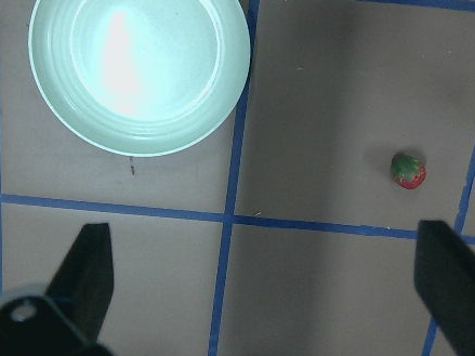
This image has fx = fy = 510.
Forward gap along the tool axis between gripper tips and the plate @ (139, 50)? Approx. 314 mm
Forward gap along the tool axis between gripper tips and the strawberry @ (408, 171)? Approx. 308 mm
